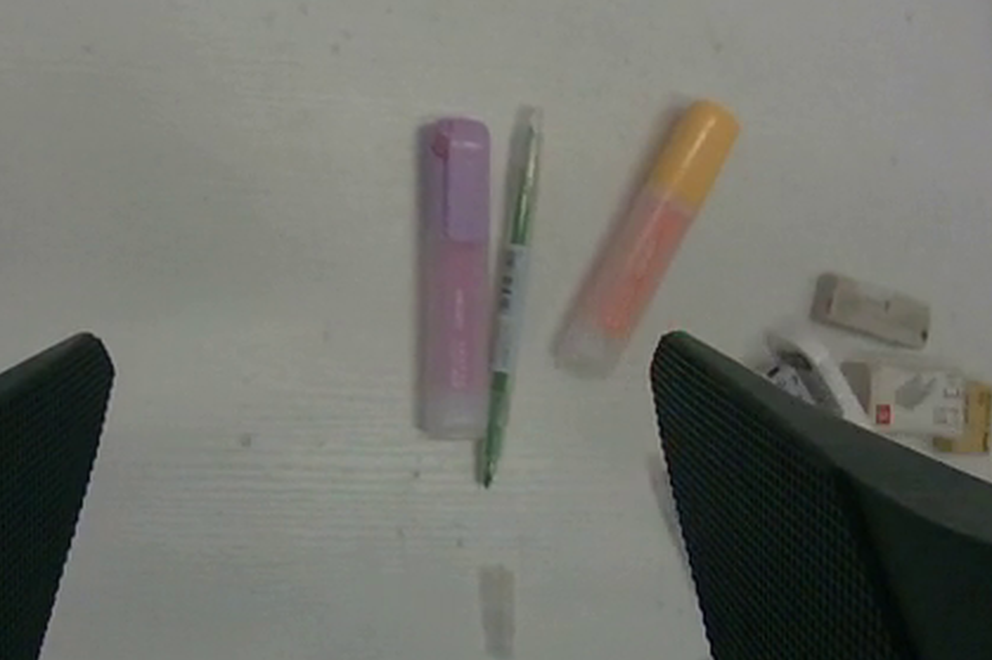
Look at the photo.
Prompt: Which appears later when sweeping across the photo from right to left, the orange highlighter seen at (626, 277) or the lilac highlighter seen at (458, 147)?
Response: the lilac highlighter

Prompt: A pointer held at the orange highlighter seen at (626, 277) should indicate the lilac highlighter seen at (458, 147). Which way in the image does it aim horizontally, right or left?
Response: left

